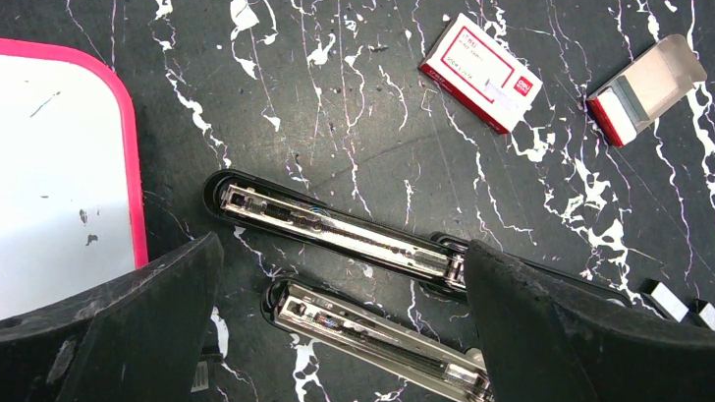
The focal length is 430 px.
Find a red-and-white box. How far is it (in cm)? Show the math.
Pixel: (470, 65)
Edges: (439, 40), (525, 110)
Apparent size = √((525 − 439)² + (110 − 40)²) = 111 px
Actual size ≈ 6.9 cm
Depth = focal length × actual size / apparent size = 430 × 6.9 / 111 = 26.7 cm
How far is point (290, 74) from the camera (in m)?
0.245
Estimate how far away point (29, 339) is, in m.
0.062
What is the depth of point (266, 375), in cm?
25.0
